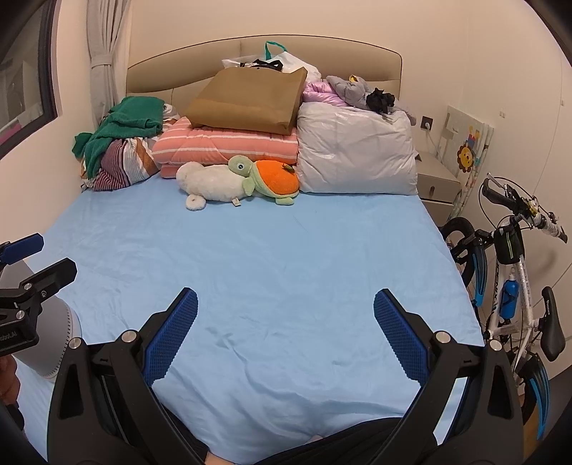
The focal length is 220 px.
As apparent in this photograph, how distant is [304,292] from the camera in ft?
1.599

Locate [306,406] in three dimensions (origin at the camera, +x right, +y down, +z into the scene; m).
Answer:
(0.036, 0.312, 0.295)

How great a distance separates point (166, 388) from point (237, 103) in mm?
866

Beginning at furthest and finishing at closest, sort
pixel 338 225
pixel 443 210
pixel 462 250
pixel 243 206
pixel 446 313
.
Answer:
pixel 443 210, pixel 462 250, pixel 243 206, pixel 338 225, pixel 446 313

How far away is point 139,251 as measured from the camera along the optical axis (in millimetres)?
550

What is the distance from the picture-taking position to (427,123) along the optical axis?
1.134 metres

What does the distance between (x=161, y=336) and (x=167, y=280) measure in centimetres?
48.6

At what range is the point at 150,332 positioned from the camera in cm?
7.3

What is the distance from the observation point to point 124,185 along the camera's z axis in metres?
0.832

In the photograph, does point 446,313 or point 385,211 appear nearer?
point 446,313

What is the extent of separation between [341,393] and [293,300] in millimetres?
231

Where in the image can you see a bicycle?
[511,257]

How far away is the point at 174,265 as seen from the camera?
0.524 meters

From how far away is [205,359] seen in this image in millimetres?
356

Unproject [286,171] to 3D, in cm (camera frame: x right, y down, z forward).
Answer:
(0.1, -19.5, 71.6)

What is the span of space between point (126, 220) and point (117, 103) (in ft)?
3.073

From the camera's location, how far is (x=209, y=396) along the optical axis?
300 millimetres

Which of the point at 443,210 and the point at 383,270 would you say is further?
the point at 443,210
